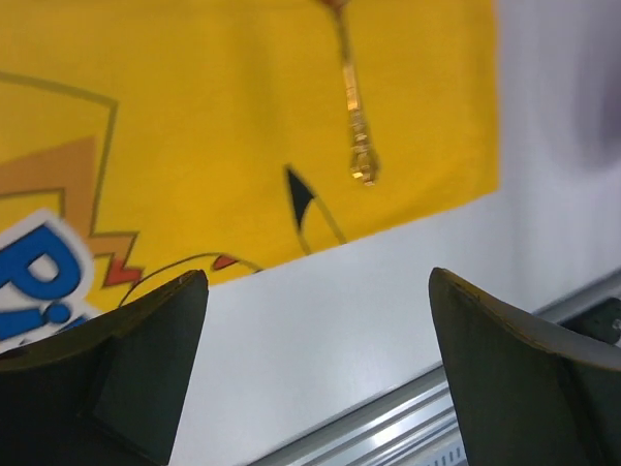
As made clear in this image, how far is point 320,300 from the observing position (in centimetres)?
36.7

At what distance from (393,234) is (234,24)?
219 millimetres

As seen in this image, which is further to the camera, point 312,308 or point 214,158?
point 312,308

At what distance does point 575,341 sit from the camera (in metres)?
0.081

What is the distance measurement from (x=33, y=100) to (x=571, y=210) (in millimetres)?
524

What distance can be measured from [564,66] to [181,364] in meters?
0.457

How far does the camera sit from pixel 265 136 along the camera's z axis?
1.009ft

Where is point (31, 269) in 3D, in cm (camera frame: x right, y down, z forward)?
(-19.1, 2.5, 27.5)

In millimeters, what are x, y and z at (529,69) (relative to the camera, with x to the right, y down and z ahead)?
(213, -159, 385)

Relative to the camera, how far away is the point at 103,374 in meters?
0.080

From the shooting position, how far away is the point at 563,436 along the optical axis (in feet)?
0.220

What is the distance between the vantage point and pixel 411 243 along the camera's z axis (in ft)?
1.273

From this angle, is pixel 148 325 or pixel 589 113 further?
pixel 589 113

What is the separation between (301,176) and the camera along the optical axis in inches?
12.88

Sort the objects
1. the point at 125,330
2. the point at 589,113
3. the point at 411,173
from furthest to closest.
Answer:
the point at 589,113
the point at 411,173
the point at 125,330

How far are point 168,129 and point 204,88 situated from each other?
3.8 cm

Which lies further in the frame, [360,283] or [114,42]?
[360,283]

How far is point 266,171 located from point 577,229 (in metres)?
0.388

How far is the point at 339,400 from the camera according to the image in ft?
1.338

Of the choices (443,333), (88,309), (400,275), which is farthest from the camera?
(400,275)

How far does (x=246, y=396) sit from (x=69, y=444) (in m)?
0.315

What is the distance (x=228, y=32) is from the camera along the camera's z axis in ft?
0.914

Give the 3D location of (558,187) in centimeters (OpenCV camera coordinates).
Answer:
(27.7, -5.1, 44.3)
